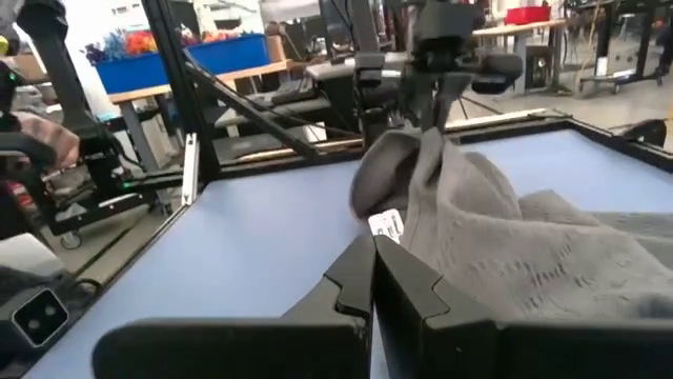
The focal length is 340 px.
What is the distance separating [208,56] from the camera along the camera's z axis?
2265mm

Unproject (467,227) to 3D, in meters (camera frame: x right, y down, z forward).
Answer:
(0.102, 0.029, 0.268)

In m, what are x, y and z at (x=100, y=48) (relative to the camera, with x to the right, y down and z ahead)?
(-1.179, -0.706, 1.663)

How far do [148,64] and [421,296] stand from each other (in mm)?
1983

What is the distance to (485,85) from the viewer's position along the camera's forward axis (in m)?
0.40

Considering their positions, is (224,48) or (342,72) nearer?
(342,72)

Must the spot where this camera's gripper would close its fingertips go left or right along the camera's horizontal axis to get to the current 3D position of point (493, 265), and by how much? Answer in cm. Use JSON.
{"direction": "right", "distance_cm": 10.6}

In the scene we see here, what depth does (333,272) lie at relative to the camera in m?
0.08

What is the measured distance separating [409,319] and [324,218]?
43.9 cm

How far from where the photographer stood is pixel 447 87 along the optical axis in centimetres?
37.7

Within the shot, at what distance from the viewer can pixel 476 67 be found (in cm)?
37.8

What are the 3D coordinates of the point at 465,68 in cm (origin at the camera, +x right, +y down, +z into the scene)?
(14.1, -13.6, 37.5)

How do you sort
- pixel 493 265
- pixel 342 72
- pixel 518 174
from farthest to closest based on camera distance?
pixel 342 72 → pixel 518 174 → pixel 493 265

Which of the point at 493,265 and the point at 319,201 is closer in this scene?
the point at 493,265

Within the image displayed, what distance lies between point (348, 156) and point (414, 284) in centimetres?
65.4

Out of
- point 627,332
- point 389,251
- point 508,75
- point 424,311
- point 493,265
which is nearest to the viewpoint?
point 627,332

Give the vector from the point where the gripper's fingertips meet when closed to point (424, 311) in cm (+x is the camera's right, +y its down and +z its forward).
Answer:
(0.5, 0.3, -4.8)

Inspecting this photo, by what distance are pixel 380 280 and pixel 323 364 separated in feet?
0.18

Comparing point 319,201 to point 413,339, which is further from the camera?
point 319,201

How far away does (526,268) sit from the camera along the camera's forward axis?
0.827ft

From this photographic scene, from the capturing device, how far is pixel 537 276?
9.84 inches

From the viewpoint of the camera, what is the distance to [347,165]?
2.289ft

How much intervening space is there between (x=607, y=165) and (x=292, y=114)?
0.82 metres

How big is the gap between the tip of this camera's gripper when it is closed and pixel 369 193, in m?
0.33

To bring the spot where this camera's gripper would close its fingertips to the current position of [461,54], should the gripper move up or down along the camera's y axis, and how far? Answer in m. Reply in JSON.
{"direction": "up", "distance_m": 0.169}

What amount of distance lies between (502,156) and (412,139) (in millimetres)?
297

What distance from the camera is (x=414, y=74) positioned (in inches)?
15.09
